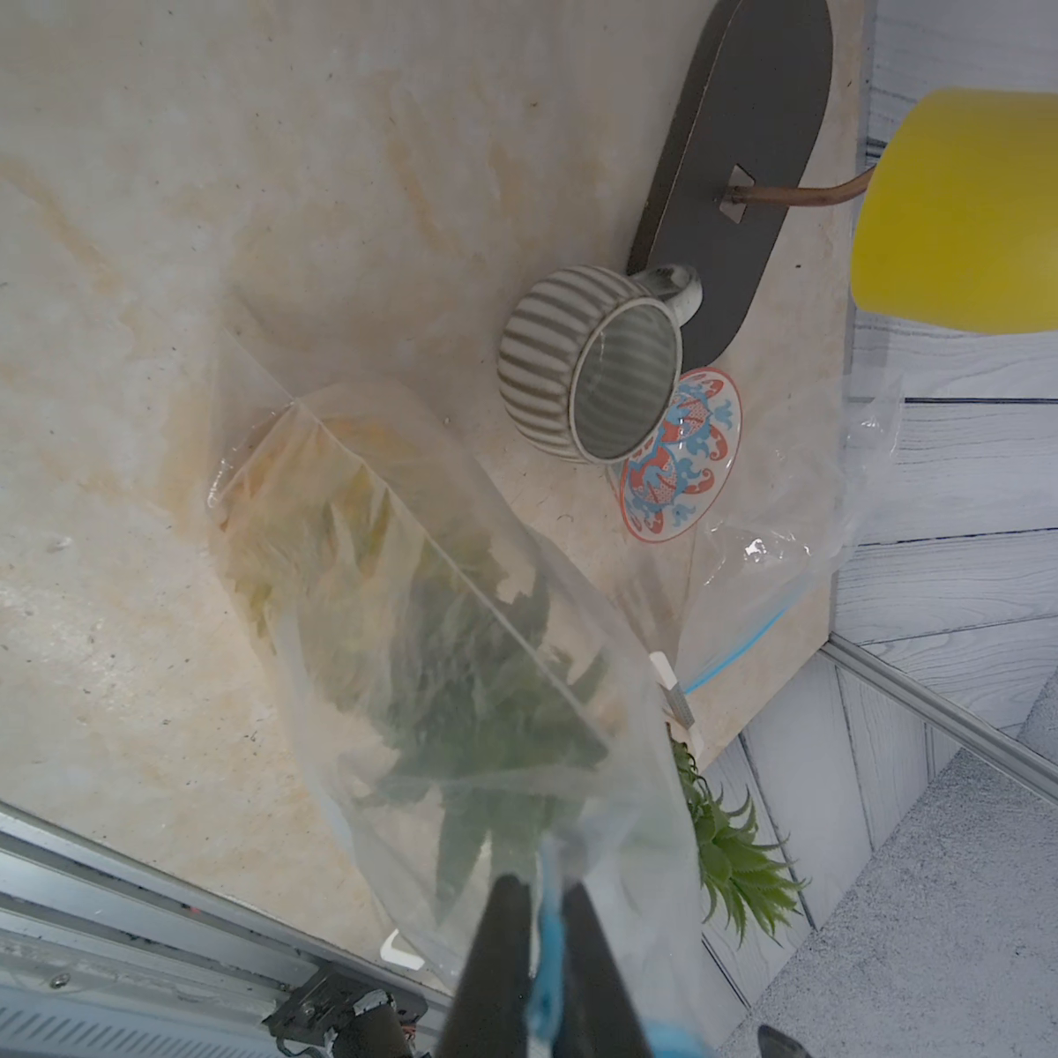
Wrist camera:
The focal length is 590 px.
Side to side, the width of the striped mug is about 11 centimetres.
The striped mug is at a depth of 35 centimetres.
